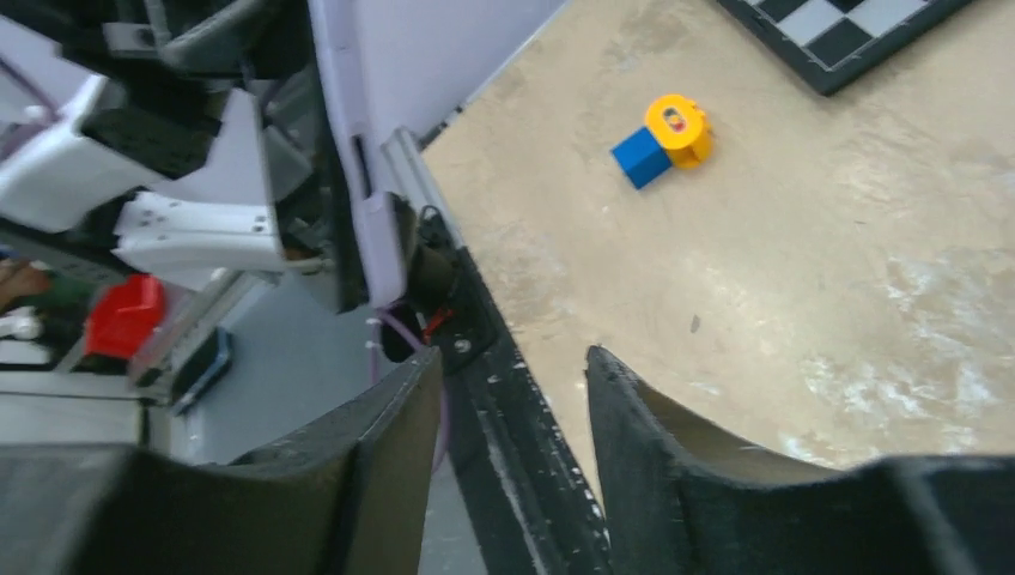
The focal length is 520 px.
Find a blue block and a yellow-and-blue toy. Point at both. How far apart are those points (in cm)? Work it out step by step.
Blue block: pixel (639, 155), depth: about 45.0 cm
Yellow-and-blue toy: pixel (670, 143), depth: about 43.6 cm
Difference in the image plane: about 2.4 cm
Depth difference = 45.0 - 43.6 = 1.4 cm
Distance = sqrt(difference in the image plane^2 + depth difference^2) = sqrt(2.4^2 + 1.4^2) = 2.8 cm
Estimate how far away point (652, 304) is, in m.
0.428
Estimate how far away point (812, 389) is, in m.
0.341
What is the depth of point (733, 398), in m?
0.367
